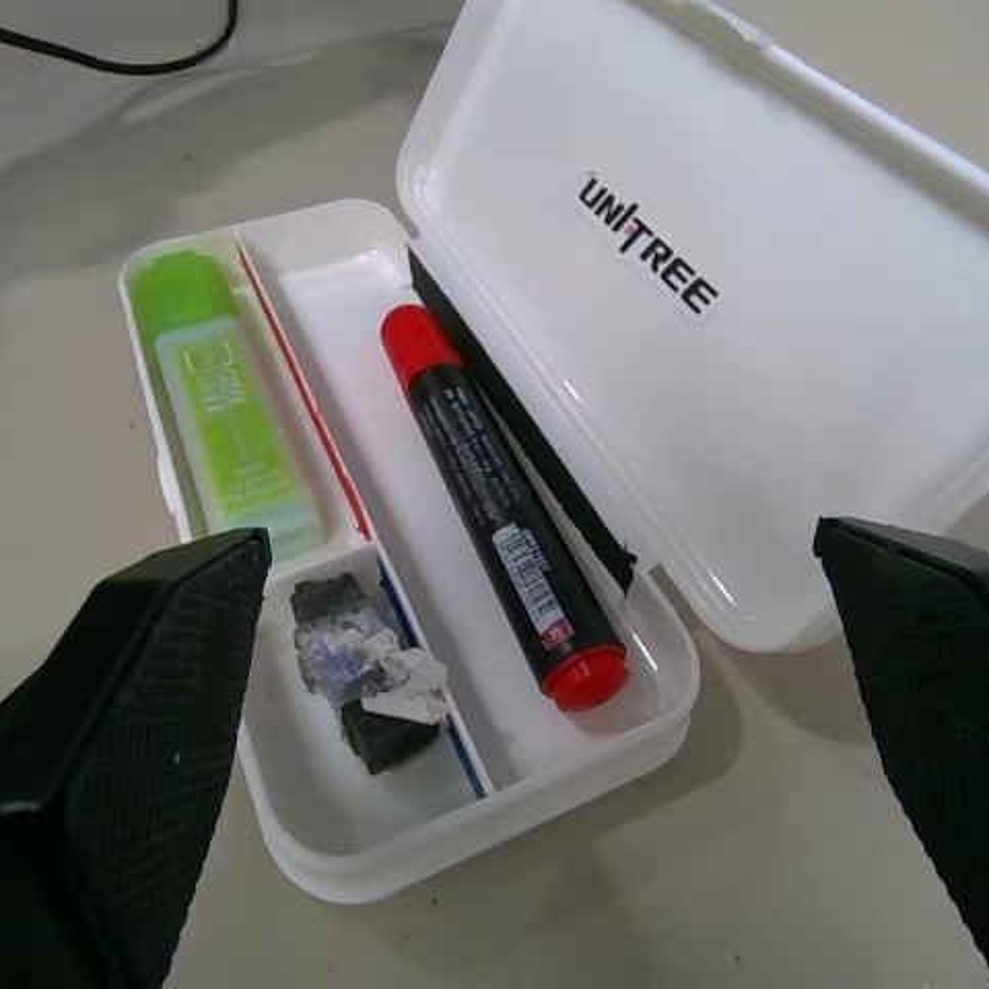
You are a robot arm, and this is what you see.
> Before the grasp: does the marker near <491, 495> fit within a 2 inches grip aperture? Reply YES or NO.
YES
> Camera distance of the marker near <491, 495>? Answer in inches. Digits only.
7.5
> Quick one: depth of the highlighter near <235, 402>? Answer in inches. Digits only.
8.5
